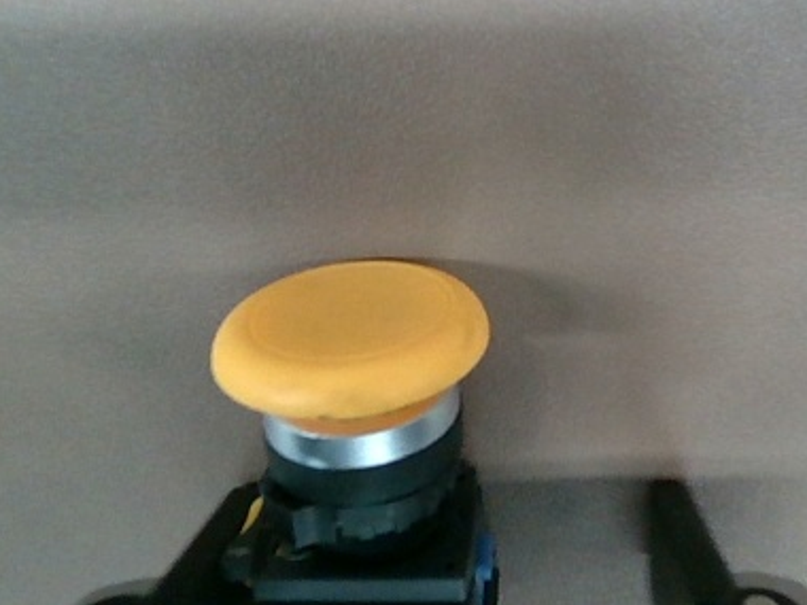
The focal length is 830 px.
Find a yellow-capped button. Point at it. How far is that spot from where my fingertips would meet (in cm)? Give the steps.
Where the fingertips would meet: pixel (460, 519), depth ≈ 16.4 cm
Yellow-capped button: pixel (342, 342), depth ≈ 11.4 cm
Ahead = object depth - fingertip depth = 11.4 - 16.4 = -5.0 cm
Right of the fingertips ≈ -1.3 cm
Down from the fingertips ≈ -4.4 cm
Straight-line distance = √(ahead² + right² + down²) = √((-5.0)² + (-1.3)² + (-4.4)²) = 6.8 cm
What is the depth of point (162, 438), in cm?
14.6
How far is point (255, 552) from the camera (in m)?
0.124
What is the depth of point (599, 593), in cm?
15.3
